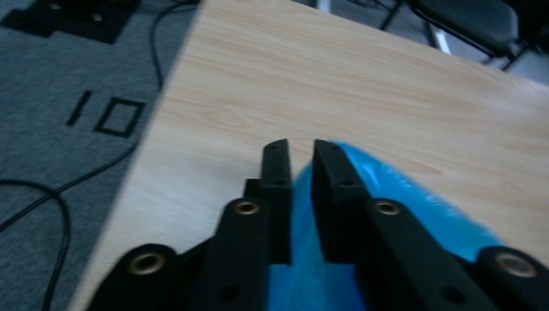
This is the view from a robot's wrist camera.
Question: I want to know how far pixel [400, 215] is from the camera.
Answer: about 6.7 cm

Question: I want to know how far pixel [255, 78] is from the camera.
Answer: about 24.2 cm

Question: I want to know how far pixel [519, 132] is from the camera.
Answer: about 30.5 cm

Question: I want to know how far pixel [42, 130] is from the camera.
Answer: about 91.6 cm

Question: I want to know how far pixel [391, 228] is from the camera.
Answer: about 6.2 cm

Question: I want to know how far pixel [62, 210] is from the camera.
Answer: about 81.2 cm

